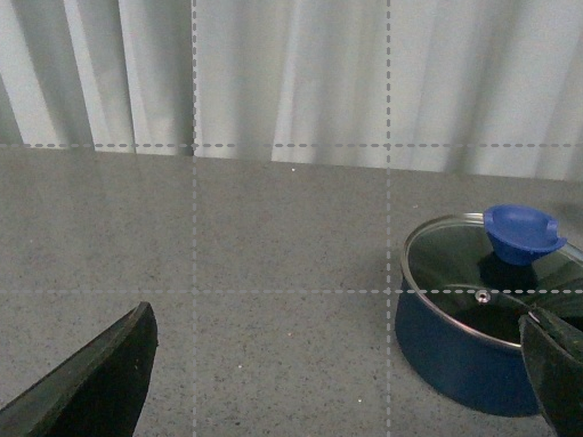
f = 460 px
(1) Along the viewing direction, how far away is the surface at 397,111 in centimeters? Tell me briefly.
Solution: 68.4 cm from the camera.
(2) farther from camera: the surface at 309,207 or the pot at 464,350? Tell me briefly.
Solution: That's the surface at 309,207.
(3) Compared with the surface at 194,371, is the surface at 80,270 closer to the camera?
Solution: no
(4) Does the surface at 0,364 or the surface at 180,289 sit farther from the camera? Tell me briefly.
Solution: My answer is the surface at 180,289.
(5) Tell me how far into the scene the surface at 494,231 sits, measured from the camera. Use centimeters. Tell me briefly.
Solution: Around 34.4 cm.
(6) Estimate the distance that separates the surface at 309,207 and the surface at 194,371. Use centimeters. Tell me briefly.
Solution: Best guess: 30.6 cm.
